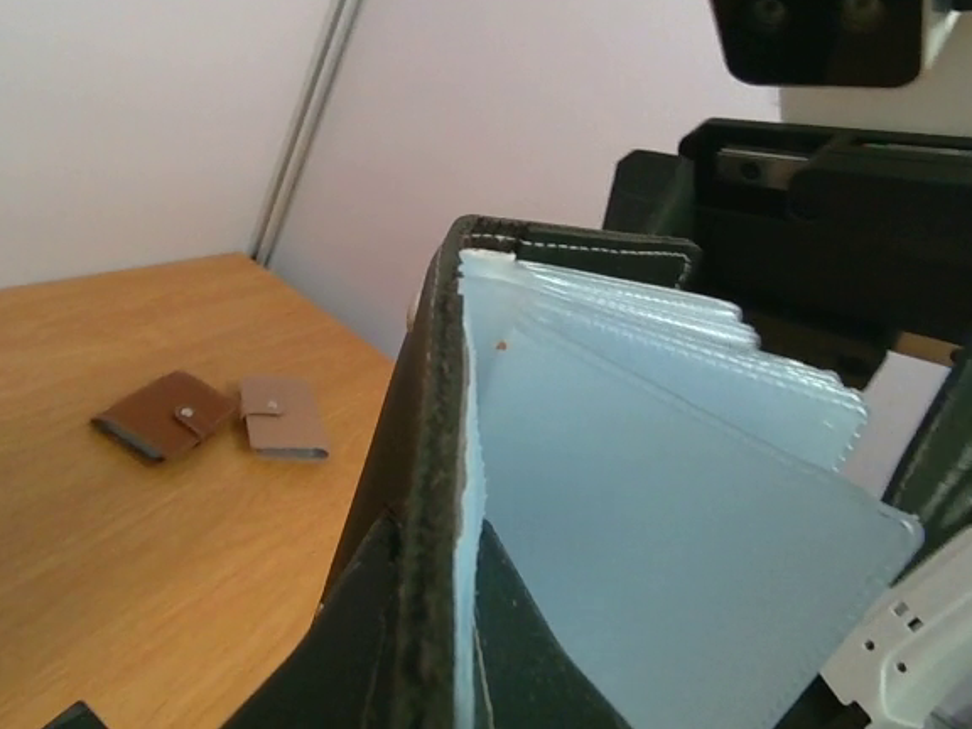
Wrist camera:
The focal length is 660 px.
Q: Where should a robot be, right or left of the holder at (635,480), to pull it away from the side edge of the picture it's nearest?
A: left
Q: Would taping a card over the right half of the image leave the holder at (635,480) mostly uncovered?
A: no
